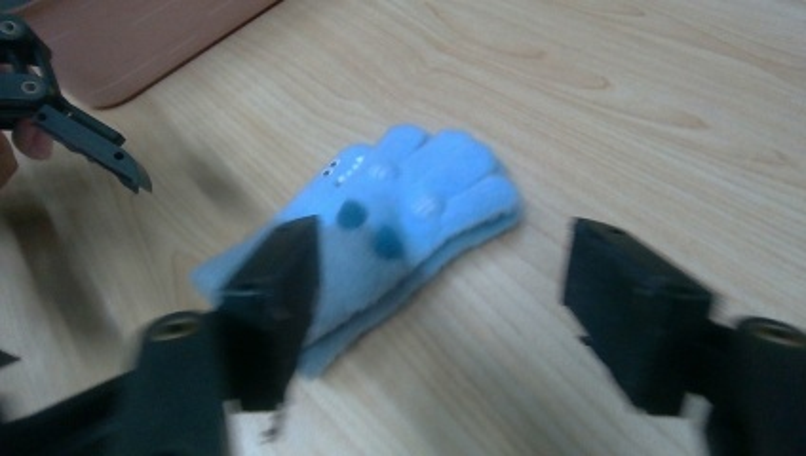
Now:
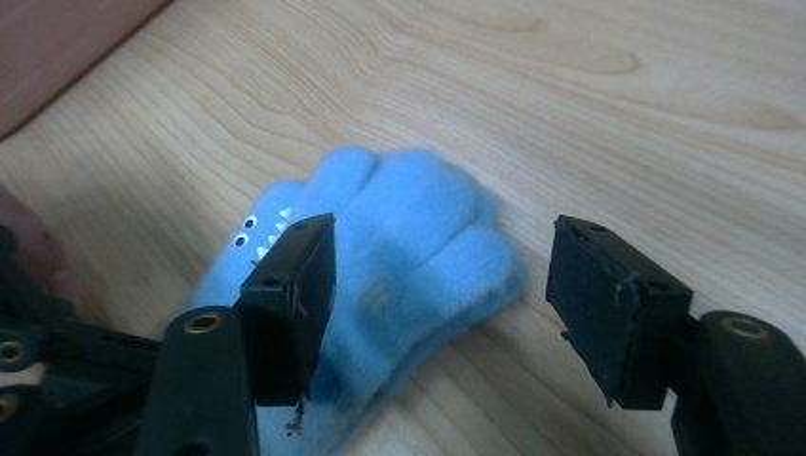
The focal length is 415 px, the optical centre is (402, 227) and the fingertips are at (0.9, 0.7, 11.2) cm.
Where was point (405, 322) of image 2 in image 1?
[441, 226]
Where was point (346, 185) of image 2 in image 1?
[405, 147]
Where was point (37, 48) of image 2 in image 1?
[160, 40]
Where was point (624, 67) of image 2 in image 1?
[598, 85]
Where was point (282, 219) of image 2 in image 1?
[357, 162]
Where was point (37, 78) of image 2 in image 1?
[153, 62]
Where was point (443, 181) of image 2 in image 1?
[474, 149]
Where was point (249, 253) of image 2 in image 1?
[335, 183]
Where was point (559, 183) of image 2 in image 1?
[552, 153]
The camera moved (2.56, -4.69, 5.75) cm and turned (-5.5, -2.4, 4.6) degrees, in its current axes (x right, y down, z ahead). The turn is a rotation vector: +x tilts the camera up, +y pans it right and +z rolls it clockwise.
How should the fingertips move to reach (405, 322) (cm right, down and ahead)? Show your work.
In image 1: (441, 226)
Lens distortion: small
With the camera's turn undone = (441, 226) rotated by (5.5, 2.4, -4.6) degrees = (457, 182)
Parallax in y = 182 - 322 = -140 px
Pixels from centre = 182 - 227 = -45 px
Depth = (focal length * move down - pixels from centre * move ahead) / parallax = (415 * (-4.69) - (-45) * 5.75) / (-140) = (-1946.35 - (-258.75)) / (-140) = -1687.6 / (-140) = 12.1 cm
Right of the camera = (x - centre x) * depth / focal length = (405 - 402) * 12.1 / 415 = 0.1 cm
Down from the camera = (y - centre y) * depth / focal length = (322 - 227) * 12.1 / 415 = 2.8 cm
From the fingertips = (right, down, depth) - fingertips = (0.1, 2.8, 12.1) - (0.9, 0.7, 11.2) = (-0.8, 2.1, 0.9) cm
Between the fingers? no
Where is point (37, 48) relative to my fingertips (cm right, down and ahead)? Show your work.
In image 1: (160, 40)
Lens distortion: small
With the camera's turn undone = (160, 40) rotated by (5.5, 2.4, -4.6) degrees = (156, 15)
Parallax in x = 156 - 37 = 119 px
Pixels from centre = 156 - 402 = -246 px
Depth = (focal length * move right - pixels from centre * move ahead) / parallax = (415 * 2.56 - (-246) * 5.75) / 119 = (1062.4 - (-1414.5)) / 119 = 2476.9 / 119 = 20.8 cm
Right of the camera ≈ -18.5 cm
Down from the camera ≈ -9.1 cm
From the fingertips = (right, down, depth) - fingertips = (-18.5, -9.1, 20.8) - (0.9, 0.7, 11.2) = (-19.4, -9.8, 9.6) cm
Between the fingers? no
